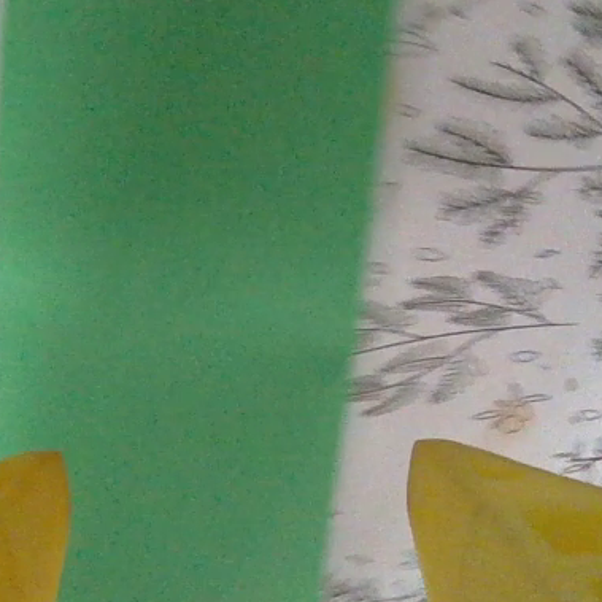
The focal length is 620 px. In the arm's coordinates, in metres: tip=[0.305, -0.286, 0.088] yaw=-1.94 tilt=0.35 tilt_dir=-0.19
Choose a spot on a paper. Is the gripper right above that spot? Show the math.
Paper: at (189, 232)
Going straight down, the gripper lands at: (253, 347)
Offset right in the image ≈ -0.016 m
Offset up in the image ≈ 0.031 m
Image right, in the arm's axes = (cos(yaw), sin(yaw)) = (cos(-1.94), sin(-1.94)) = (-0.361, -0.933)
Image up, in the arm's axes = (-sin(yaw), cos(yaw)) = (0.933, -0.361)
Move = offset right · image right + offset up · image up = -0.016 · (-0.361, -0.933) + 0.031 · (0.933, -0.361) = (0.035, 0.004) m
Target = tip + move = (0.305, -0.286) + (0.035, 0.004) = (0.340, -0.282) m
Length of the move = √(0.035² + 0.004²) = 0.035 m
Lined up (within 0.02 m)? 0.035 ≥ 0.02, so no
